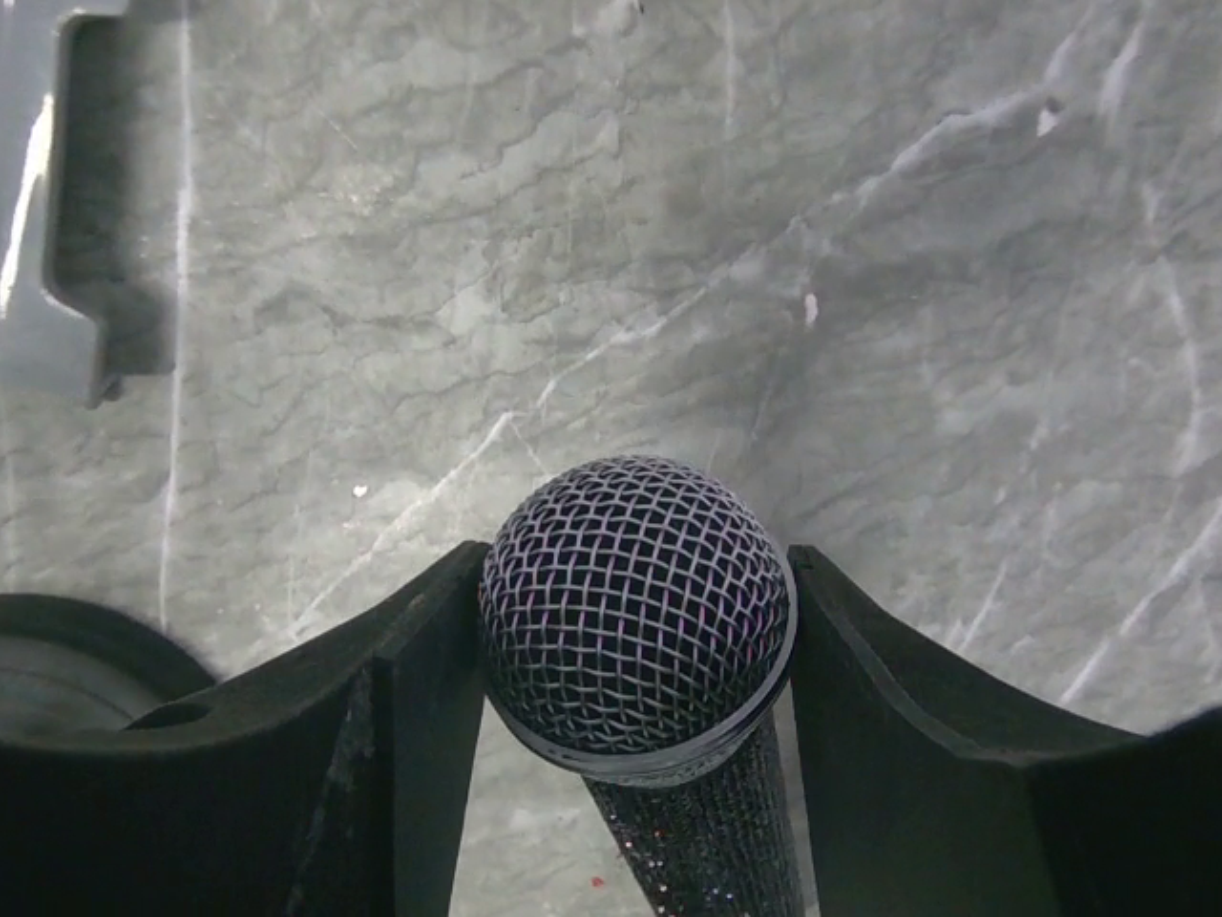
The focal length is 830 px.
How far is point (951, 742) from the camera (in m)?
0.062
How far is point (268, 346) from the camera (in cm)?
20.9
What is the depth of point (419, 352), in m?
0.212
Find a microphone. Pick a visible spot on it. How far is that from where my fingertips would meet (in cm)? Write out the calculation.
Where the fingertips would meet: at (639, 559), depth ≈ 14.9 cm
Microphone: at (636, 602), depth ≈ 11.9 cm
Forward = object depth - fingertip depth = 11.9 - 14.9 = -3.0 cm
Right of the fingertips ≈ 0.1 cm
Down from the fingertips ≈ 0.2 cm
Total distance = sqrt(forward^2 + right^2 + down^2) = sqrt((-3.0)^2 + 0.1^2 + 0.2^2) = 3.0 cm
